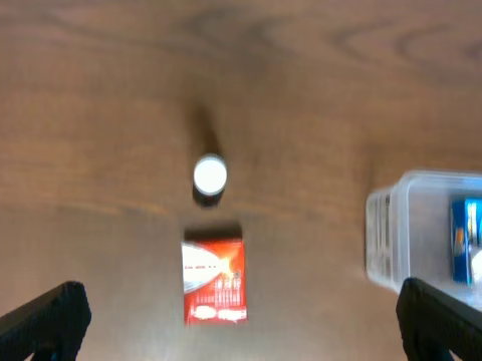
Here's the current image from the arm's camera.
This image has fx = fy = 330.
Can the hand, opened 4cm, get around the red packet at pixel (x=211, y=257)?

No

open gripper how much for the white cap at pixel (x=209, y=173) in cm? Tell me briefly.

About 2.9cm across.

